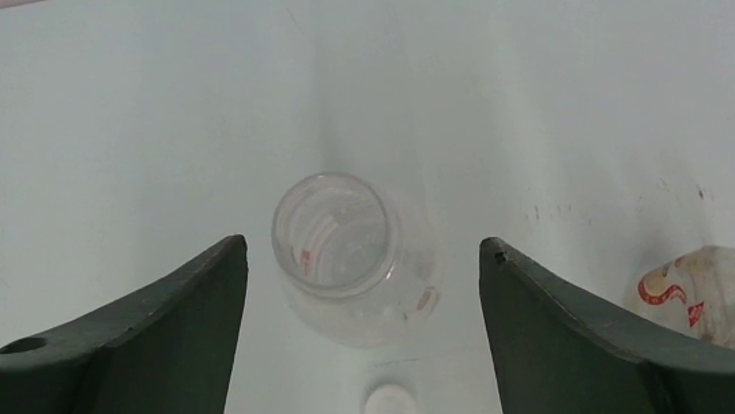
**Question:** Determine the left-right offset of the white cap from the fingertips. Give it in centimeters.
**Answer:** right 1.7

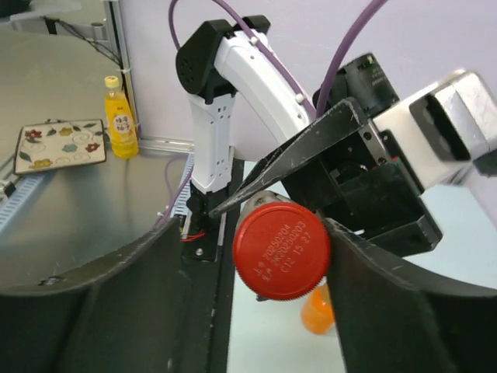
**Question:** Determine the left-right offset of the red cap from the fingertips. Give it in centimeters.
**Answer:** right 1.3

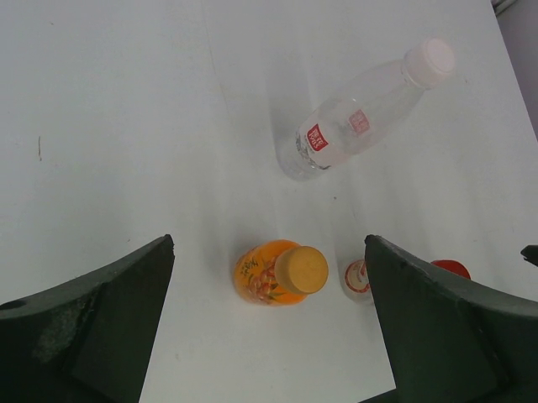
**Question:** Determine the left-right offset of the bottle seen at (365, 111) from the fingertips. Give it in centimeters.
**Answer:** right 8.4

